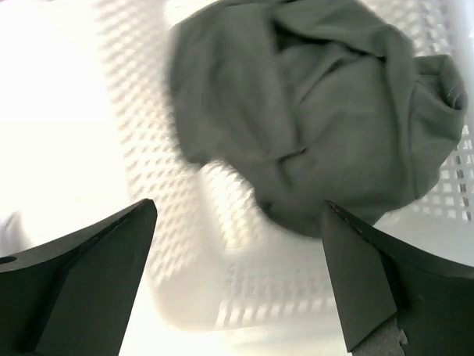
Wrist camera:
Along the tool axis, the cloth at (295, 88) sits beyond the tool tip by 4.8in.
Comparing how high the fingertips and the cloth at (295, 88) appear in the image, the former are lower.
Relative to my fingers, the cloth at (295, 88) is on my right.
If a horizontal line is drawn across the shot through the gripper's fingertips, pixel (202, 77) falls above it.
